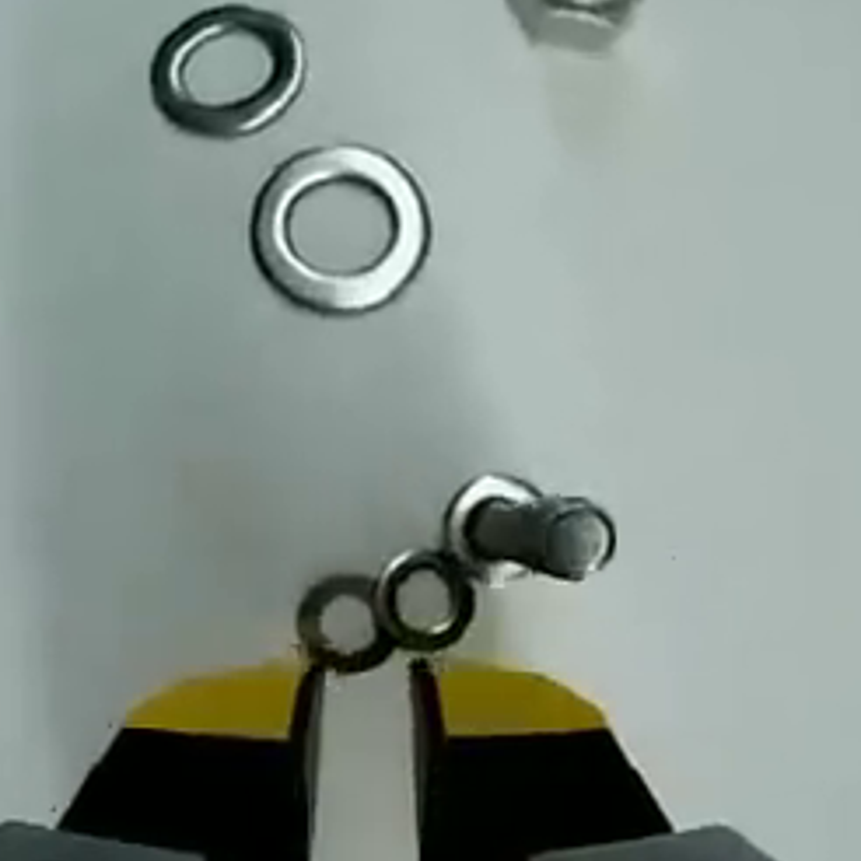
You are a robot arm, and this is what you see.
What does the small washer at (330,292) measure across? In centimeters, please. Reply in plain English.
Side to side, the width of the small washer at (330,292) is about 3.6 centimeters.
